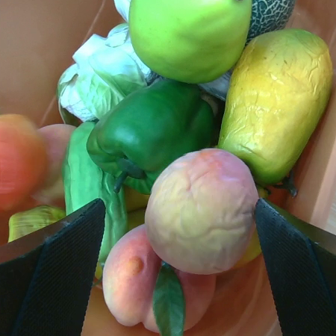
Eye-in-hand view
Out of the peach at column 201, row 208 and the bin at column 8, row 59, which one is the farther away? the bin
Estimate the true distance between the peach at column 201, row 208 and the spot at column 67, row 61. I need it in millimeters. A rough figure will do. 251 millimeters
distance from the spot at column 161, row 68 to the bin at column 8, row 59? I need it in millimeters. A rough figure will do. 160 millimeters
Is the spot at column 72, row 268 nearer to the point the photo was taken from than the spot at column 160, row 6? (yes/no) yes
